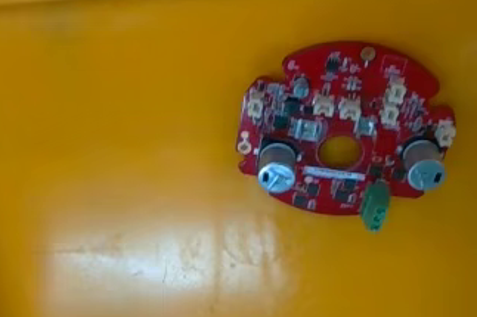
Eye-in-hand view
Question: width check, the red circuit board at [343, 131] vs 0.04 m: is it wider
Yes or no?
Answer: yes

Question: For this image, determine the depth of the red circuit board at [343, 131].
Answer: ~25 cm

